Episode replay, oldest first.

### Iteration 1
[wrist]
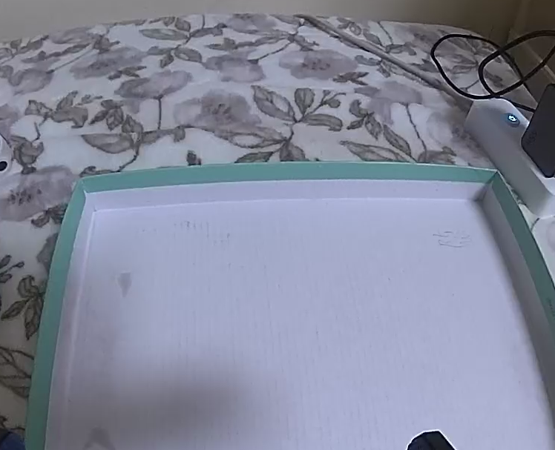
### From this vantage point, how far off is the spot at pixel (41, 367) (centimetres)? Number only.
20.0

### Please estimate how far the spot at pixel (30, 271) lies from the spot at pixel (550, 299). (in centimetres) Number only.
33.4


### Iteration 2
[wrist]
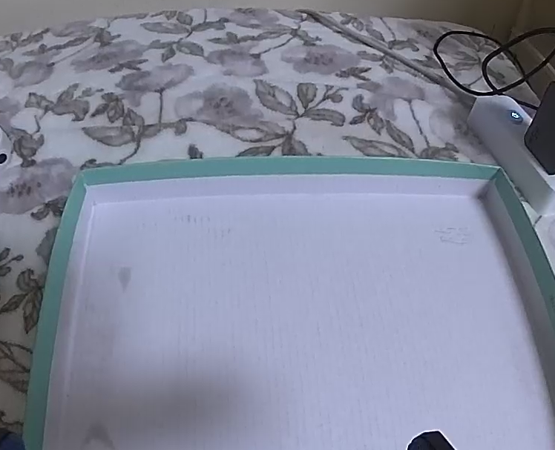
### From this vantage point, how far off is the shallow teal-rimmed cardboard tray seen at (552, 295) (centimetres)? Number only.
24.7

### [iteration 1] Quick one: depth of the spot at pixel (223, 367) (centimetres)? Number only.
23.1

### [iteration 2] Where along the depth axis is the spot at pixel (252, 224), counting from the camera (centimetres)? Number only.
28.9

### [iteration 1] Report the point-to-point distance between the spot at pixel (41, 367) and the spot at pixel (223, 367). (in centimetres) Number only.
9.6

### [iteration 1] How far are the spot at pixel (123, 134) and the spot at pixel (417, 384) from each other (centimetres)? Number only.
28.2

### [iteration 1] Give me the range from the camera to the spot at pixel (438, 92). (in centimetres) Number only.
42.3

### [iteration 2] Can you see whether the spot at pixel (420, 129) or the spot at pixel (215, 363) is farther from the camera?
spot at pixel (420, 129)

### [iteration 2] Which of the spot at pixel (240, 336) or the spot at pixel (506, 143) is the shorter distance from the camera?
spot at pixel (240, 336)

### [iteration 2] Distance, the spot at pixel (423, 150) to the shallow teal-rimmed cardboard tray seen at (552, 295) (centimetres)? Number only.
15.8

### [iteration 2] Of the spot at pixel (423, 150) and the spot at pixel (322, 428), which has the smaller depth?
spot at pixel (322, 428)

